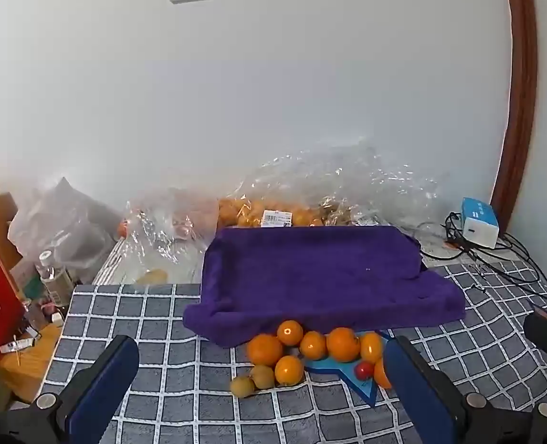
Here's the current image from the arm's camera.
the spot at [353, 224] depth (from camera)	0.548 metres
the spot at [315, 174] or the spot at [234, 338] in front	the spot at [234, 338]
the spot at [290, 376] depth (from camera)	0.278 metres
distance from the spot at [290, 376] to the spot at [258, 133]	0.476 metres
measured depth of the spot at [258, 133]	0.600 metres
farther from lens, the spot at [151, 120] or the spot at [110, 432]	the spot at [151, 120]
